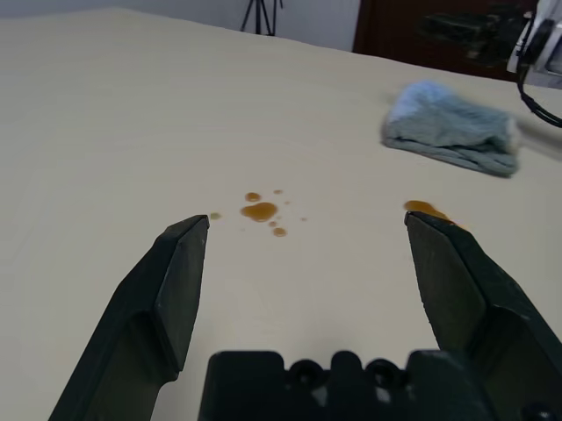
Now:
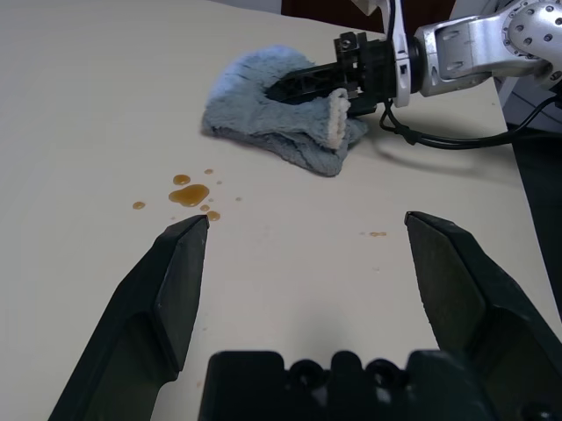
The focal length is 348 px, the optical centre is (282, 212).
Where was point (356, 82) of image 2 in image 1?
hidden
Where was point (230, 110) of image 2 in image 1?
moved
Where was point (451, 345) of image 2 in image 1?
on the gripper
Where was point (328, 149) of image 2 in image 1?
moved
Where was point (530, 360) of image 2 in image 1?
on the gripper
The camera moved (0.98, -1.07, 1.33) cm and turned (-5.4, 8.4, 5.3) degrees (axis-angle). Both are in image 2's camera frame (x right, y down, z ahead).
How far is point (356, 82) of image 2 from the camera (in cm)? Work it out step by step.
Same point in image 1: hidden, so can't triangulate
Estimated depth ≈ 30.9 cm
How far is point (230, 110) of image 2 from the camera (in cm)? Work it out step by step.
Same point in image 1: it moved, so can't triangulate
Estimated depth ≈ 32.2 cm
